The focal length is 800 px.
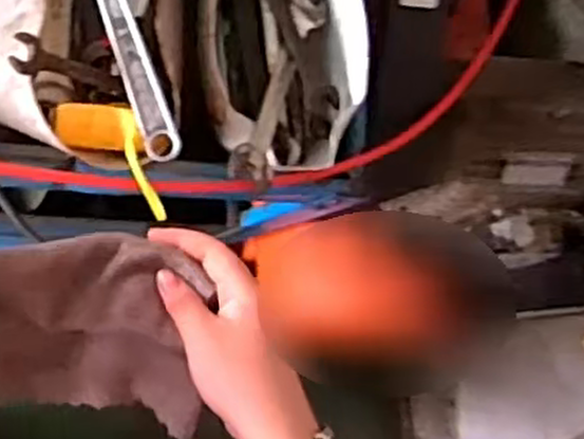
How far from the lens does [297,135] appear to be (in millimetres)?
807

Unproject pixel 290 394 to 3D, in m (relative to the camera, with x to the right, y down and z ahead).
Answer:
(-0.002, 0.092, 0.429)

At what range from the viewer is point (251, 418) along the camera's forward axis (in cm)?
42.2

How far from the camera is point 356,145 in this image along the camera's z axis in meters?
0.816

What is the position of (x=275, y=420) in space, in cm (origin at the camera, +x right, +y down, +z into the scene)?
(-1.0, 10.4, 41.9)

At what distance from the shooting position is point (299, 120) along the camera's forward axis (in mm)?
807

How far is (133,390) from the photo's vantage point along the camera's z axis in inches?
19.02

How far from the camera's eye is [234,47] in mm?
802

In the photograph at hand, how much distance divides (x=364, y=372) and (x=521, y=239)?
2.094 ft

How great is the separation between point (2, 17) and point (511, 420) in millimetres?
1086

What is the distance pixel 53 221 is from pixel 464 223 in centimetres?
48.7

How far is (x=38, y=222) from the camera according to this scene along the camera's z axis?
3.138 ft

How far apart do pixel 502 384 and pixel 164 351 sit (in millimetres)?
1058

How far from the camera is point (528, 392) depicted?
54.22 inches

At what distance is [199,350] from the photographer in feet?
1.417

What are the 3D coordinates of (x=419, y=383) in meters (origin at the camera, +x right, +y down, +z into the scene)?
(0.236, 0.324, 1.662)

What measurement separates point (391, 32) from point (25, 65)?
43.3 cm
